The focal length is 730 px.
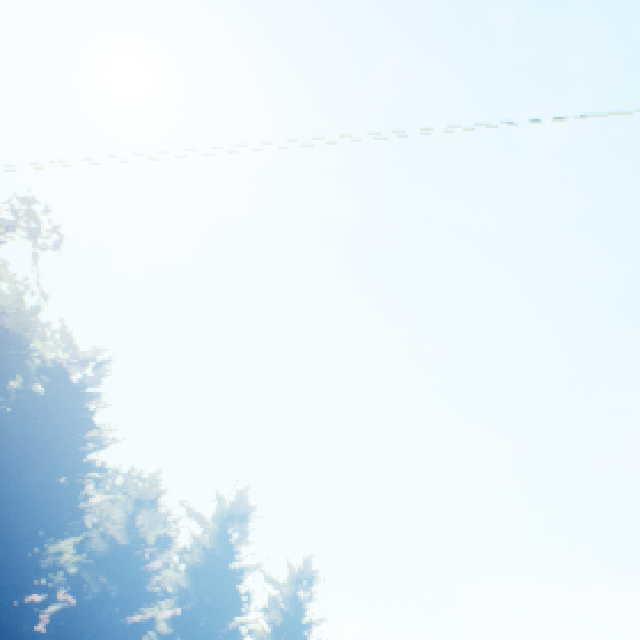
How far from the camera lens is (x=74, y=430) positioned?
1518cm

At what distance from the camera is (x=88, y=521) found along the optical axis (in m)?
21.8

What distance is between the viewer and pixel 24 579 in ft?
45.1

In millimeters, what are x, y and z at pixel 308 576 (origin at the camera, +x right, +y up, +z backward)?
(-364, -10157, -27564)

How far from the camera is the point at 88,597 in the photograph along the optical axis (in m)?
16.6

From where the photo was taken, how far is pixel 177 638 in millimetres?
20426

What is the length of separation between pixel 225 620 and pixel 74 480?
895cm

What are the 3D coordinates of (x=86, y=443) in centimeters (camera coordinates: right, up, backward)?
(-478, -273, -1555)

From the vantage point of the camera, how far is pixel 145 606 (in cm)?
1723

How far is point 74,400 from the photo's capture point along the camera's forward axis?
52.3ft

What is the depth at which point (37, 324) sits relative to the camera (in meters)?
20.4

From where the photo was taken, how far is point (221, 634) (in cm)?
2068

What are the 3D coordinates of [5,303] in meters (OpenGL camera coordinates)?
(-7.68, 0.18, -19.21)
